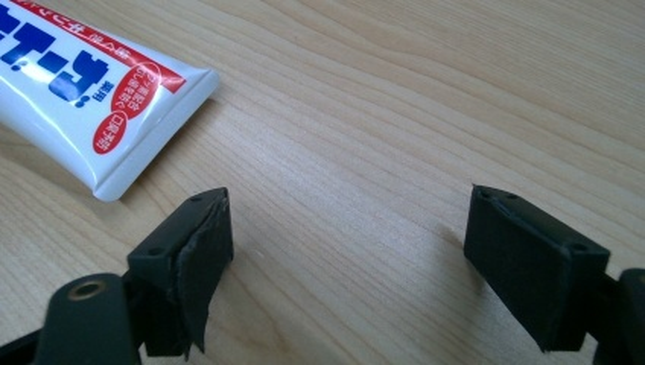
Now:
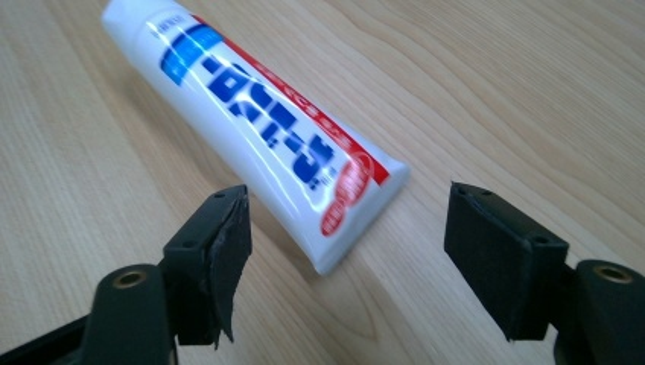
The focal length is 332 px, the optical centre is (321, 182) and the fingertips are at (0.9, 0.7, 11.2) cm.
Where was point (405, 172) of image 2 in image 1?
[211, 78]
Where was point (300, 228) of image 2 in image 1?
[65, 150]
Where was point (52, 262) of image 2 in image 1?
out of view
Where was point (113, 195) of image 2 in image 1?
out of view
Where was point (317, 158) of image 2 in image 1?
[85, 75]
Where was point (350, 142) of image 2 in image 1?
[130, 53]
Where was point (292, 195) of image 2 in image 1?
[53, 116]
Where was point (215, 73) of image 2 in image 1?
out of view
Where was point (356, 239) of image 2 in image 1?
[157, 155]
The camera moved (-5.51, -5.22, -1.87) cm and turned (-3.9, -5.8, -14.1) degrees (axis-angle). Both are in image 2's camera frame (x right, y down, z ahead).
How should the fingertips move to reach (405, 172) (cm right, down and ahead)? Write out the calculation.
In image 1: (211, 78)
Lens distortion: small
Corrected for the turn = (211, 78) rotated by (3.9, 5.8, 14.1) degrees = (276, 36)
Shift in y = 36 - 172 = -136 px
Pixels from centre = 36 - 182 = -146 px
Depth = (focal length * move down - pixels from centre * move ahead) / shift = (332 * (-5.22) - (-146) * (-1.87)) / (-136) = (-1733.04 - 273.02) / (-136) = -2006.06 / (-136) = 14.8 cm
Right of the camera = (x - centre x) * depth / focal length = (405 - 321) * 14.8 / 332 = 3.7 cm
Down from the camera = (y - centre y) * depth / focal length = (172 - 182) * 14.8 / 332 = -0.4 cm
Offset = (right, down, depth) - fingertips = (3.7, -0.4, 14.8) - (0.9, 0.7, 11.2) = (2.8, -1.1, 3.6) cm
If I closed now, would that point be between the fingertips? no
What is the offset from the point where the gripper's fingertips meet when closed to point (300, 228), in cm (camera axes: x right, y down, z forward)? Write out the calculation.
In image 1: (65, 150)
Lens distortion: small
Corrected for the turn = (65, 150) rotated by (3.9, 5.8, 14.1) degrees = (128, 76)
Shift in x = 128 - 300 = -172 px
Pixels from centre = 128 - 321 = -193 px
Depth = (focal length * move right - pixels from centre * move ahead) / shift = (332 * (-5.51) - (-193) * (-1.87)) / (-172) = (-1829.32 - 360.91) / (-172) = -2190.23 / (-172) = 12.7 cm
Right of the camera = (x - centre x) * depth / focal length = (300 - 321) * 12.7 / 332 = -0.8 cm
Down from the camera = (y - centre y) * depth / focal length = (228 - 182) * 12.7 / 332 = 1.8 cm
Offset = (right, down, depth) - fingertips = (-0.8, 1.8, 12.7) - (0.9, 0.7, 11.2) = (-1.7, 1.1, 1.5) cm
If I closed now, would that point be between the fingertips? maybe
